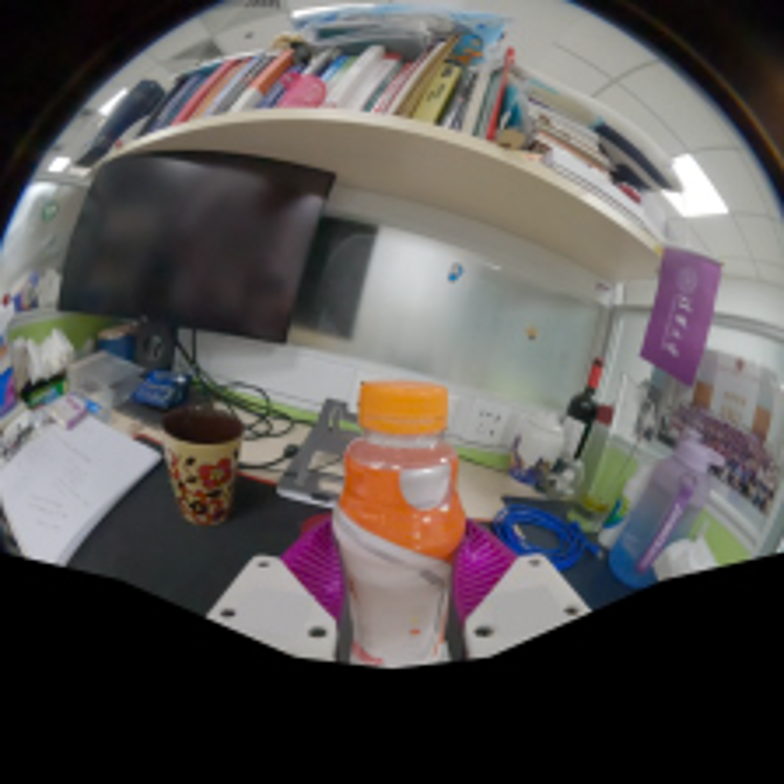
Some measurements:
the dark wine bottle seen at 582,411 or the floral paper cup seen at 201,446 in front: The floral paper cup
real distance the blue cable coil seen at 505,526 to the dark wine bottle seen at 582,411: 0.32 meters
